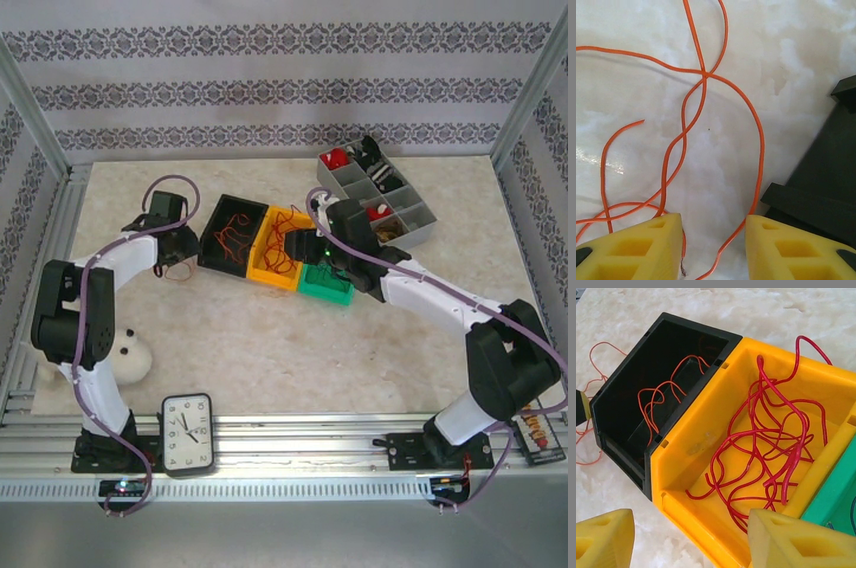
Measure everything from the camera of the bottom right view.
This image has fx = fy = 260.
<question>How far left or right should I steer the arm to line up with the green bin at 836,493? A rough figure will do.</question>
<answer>Right: 9 cm.</answer>
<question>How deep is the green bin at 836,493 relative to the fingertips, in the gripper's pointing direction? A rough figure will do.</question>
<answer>Around 5 cm.</answer>
